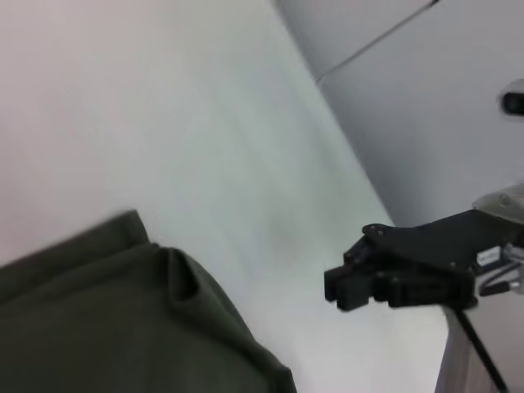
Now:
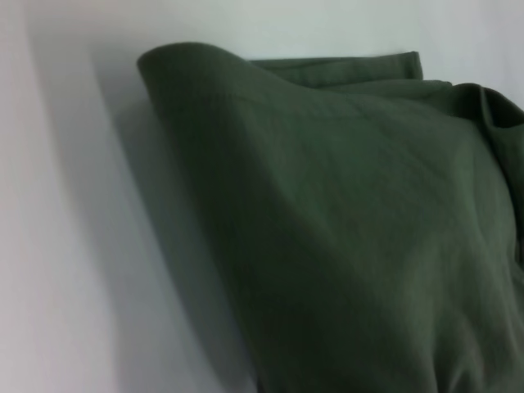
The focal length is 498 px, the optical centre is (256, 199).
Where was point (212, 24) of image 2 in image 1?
out of view
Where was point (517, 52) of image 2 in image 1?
[278, 113]
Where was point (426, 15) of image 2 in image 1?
[137, 145]
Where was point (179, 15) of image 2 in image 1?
out of view
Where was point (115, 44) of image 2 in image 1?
out of view
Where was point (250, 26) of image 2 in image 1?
out of view
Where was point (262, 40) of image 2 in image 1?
out of view
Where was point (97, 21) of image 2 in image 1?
out of view
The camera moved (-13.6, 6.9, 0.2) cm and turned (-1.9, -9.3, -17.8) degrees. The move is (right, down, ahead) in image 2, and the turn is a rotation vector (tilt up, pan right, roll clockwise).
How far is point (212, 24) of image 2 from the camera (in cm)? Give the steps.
In image 1: out of view, so can't triangulate
Depth ≈ 20.7 cm
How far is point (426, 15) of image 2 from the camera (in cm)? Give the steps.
In image 1: (137, 145)
Lens distortion: small
With the camera's turn undone = (137, 145) rotated by (1.9, 9.3, 17.8) degrees = (242, 109)
Shift in x = 242 − 426 = -184 px
Pixels from centre = 242 − 256 = -14 px
Depth = (focal length × move right − pixels from centre × move ahead) ÷ shift = (498 × (-13.6) − (-14) × 0.2) ÷ (-184) = (-6772.8 − (-2.8)) ÷ (-184) = -6770 ÷ (-184) = 36.8 cm
